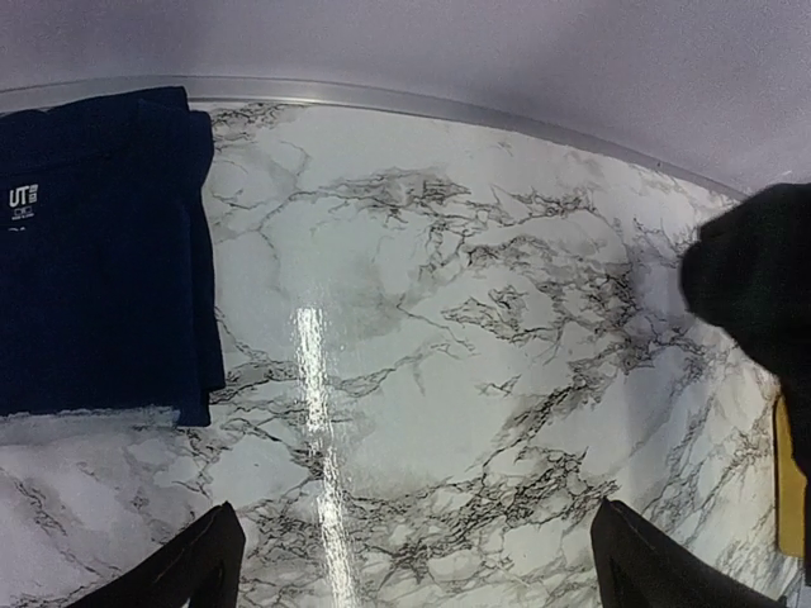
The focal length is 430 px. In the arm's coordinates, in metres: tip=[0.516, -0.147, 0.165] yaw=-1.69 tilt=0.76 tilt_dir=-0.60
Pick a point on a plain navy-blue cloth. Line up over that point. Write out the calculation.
Plain navy-blue cloth: at (108, 322)
Spot straight below the gripper: (311, 461)
Gap right in the image: about -0.112 m
Gap up in the image: about 0.067 m
Image right, in the arm's axes = (cos(yaw), sin(yaw)) = (cos(-1.69), sin(-1.69)) = (-0.119, -0.993)
Image up, in the arm's axes = (-sin(yaw), cos(yaw)) = (0.993, -0.119)
Move = gap right * image right + gap up * image up = -0.112 * (-0.119, -0.993) + 0.067 * (0.993, -0.119) = (0.080, 0.103) m
Goal = tip + move = (0.516, -0.147) + (0.080, 0.103) = (0.596, -0.044) m
Distance to move = sqrt(0.080^2 + 0.103^2) = 0.130 m
Already lined up (within 0.02 m)? 0.130 >= 0.02, so no
